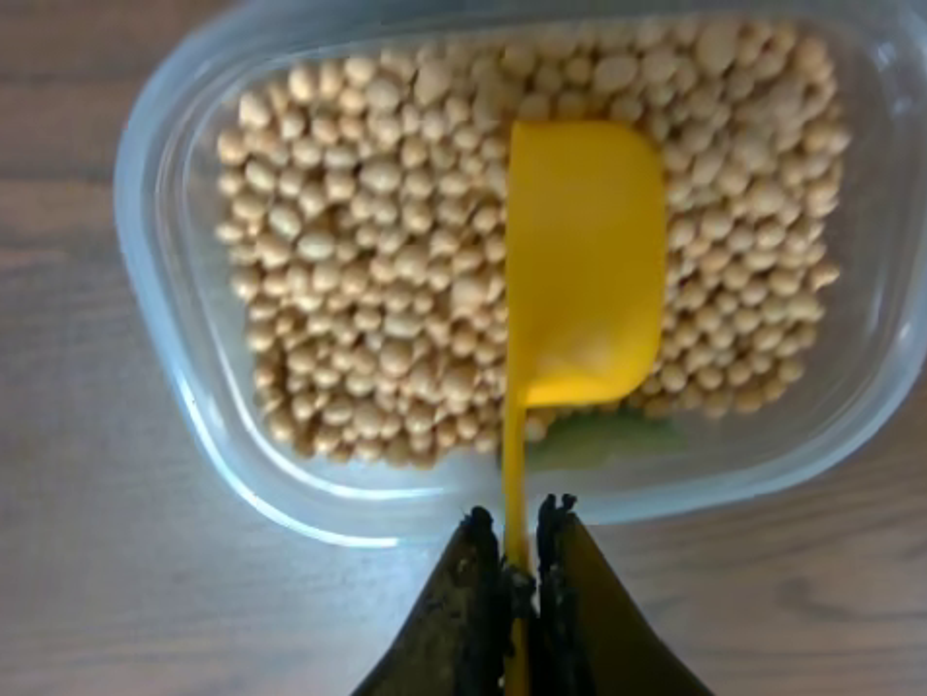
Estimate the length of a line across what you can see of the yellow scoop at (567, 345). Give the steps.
True size ≈ 3.2 cm
Edges: (508, 345), (658, 347)
Apparent size = √((658 - 508)² + (347 - 345)²) = 150 px
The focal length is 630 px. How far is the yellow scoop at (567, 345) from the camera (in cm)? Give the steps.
Distance from the camera = focal length · true size / apparent size = 630 · 3.2 / 150 = 13.4 cm
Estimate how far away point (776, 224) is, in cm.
14.4
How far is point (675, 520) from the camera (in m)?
0.25
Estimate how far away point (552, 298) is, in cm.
12.5
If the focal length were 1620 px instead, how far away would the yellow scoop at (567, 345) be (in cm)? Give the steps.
Distance from the camera = focal length · true size / apparent size = 1620 · 3.2 / 150 = 34.6 cm
